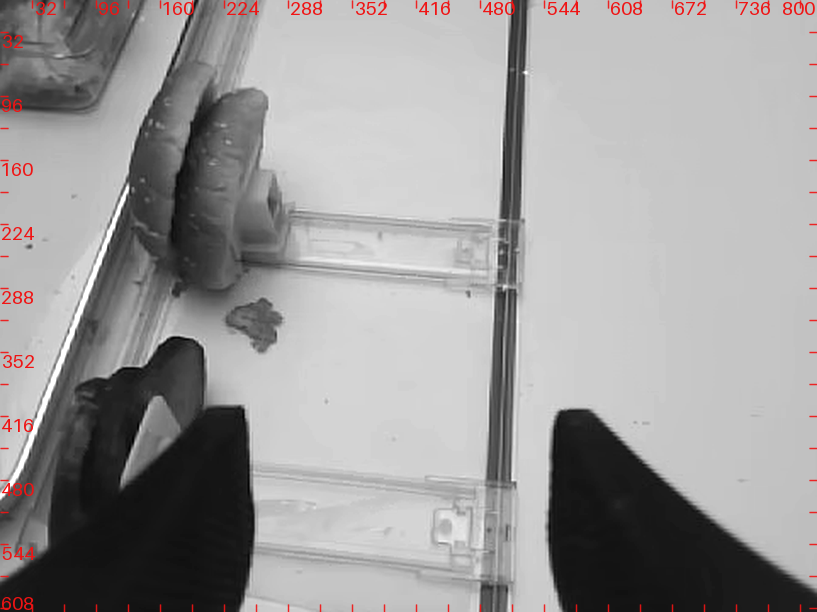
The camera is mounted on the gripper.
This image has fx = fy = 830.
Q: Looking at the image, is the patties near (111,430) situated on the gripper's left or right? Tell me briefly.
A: Left, that's it.
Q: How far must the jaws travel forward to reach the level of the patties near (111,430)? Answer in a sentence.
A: The patties near (111,430) are 5.9 inches ahead.
